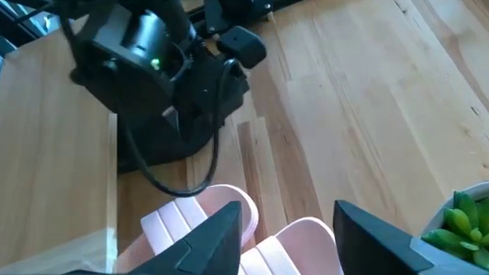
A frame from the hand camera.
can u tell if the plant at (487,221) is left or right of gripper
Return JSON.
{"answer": "right"}
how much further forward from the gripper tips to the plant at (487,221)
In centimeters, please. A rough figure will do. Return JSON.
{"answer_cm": 7}
